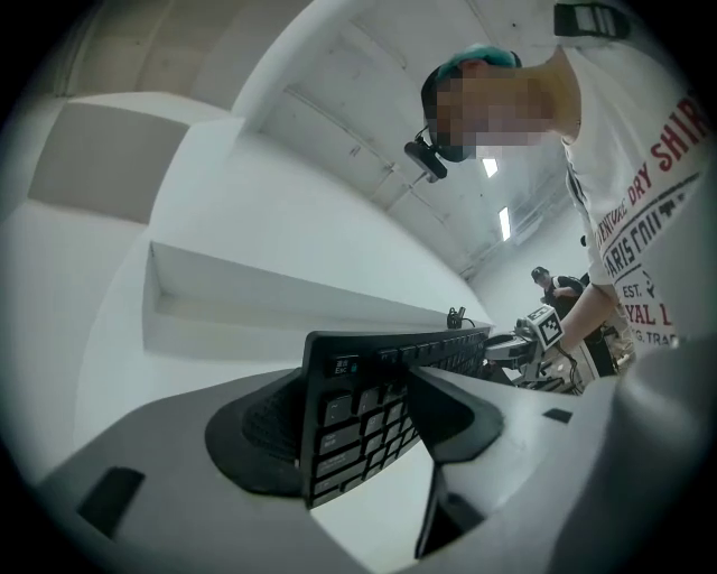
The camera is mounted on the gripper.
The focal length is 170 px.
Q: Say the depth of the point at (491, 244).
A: 3.566 m
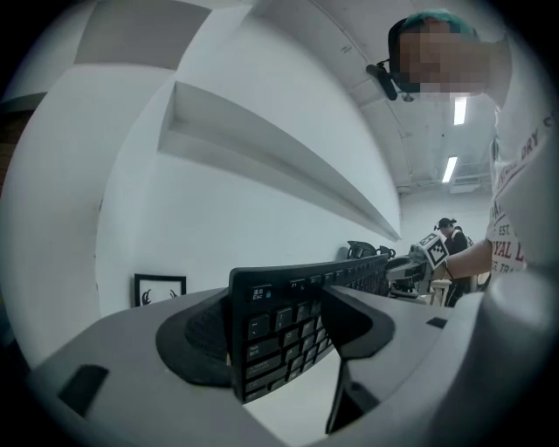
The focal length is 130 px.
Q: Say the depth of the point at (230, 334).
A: 0.069 m
